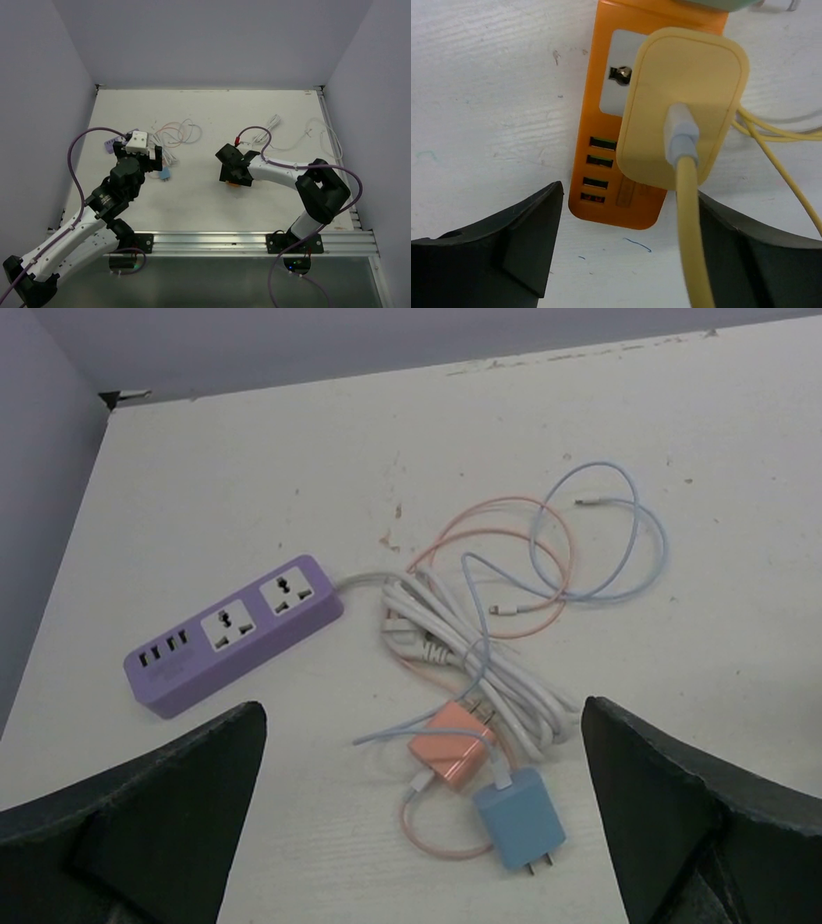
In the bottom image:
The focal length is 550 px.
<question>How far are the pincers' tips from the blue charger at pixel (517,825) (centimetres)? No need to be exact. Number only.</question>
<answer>19</answer>
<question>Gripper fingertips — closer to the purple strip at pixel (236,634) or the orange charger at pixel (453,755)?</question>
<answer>orange charger</answer>
